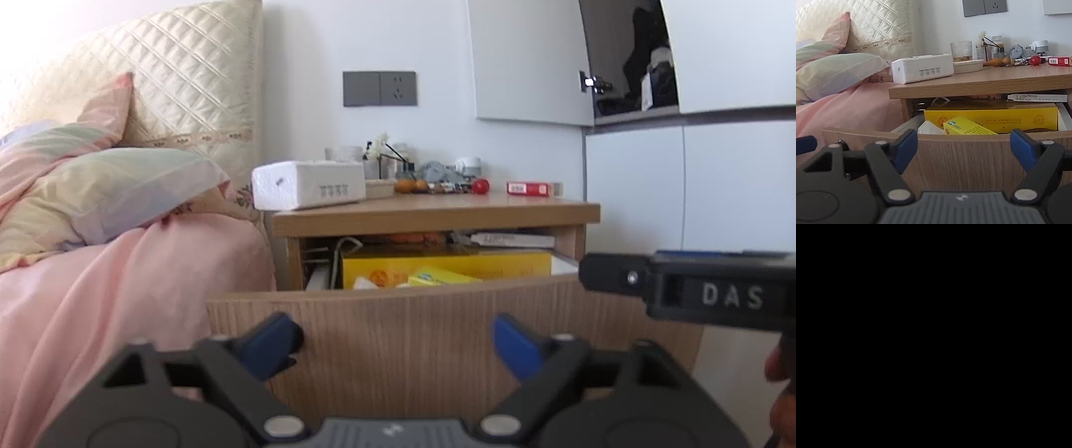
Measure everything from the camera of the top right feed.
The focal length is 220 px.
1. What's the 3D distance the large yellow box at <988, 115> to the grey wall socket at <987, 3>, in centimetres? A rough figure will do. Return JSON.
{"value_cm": 54}
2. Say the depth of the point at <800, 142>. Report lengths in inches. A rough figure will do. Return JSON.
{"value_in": 8}
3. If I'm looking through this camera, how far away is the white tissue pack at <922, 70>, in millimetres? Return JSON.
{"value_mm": 498}
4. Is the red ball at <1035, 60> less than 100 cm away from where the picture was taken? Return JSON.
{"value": true}
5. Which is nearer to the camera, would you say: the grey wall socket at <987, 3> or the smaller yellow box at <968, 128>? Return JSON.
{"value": "smaller yellow box"}
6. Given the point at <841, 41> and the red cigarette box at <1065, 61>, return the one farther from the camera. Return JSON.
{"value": "point at <841, 41>"}
